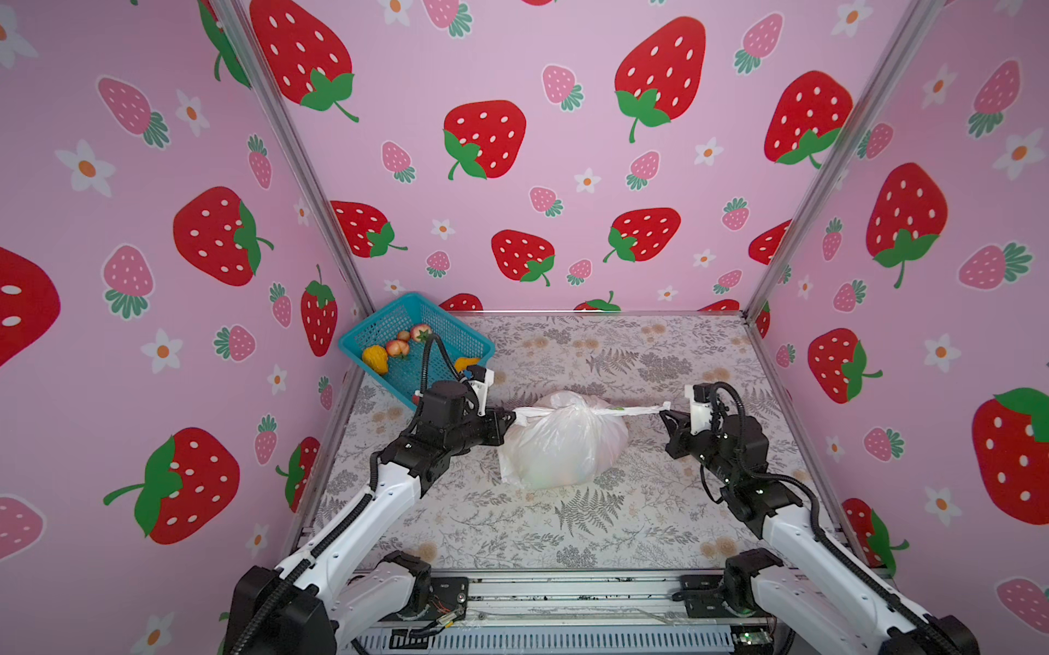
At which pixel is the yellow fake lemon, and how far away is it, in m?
(376, 356), 1.067 m
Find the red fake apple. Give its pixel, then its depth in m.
(401, 349), 1.097 m
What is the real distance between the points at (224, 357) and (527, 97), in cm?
76.0
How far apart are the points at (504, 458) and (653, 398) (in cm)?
43.7
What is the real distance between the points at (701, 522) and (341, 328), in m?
1.009
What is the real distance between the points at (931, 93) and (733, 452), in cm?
72.4
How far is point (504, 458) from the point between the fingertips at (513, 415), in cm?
10.7
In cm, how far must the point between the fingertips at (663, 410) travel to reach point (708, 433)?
12.0
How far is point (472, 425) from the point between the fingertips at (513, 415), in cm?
13.1
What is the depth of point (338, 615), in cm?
48.0
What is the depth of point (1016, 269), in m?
0.566
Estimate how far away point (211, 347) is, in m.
0.677
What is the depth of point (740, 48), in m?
0.756
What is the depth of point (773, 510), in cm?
57.7
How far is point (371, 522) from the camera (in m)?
0.484
